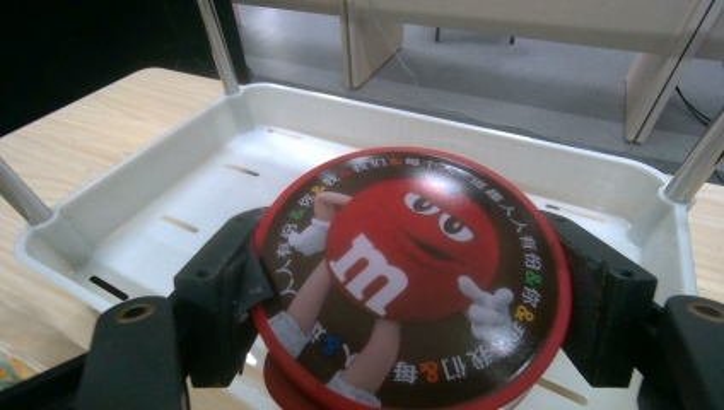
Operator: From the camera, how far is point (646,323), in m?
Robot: roughly 0.068 m
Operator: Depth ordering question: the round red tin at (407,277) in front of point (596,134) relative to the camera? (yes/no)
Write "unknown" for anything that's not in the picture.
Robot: yes
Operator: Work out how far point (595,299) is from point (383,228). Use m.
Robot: roughly 0.044 m
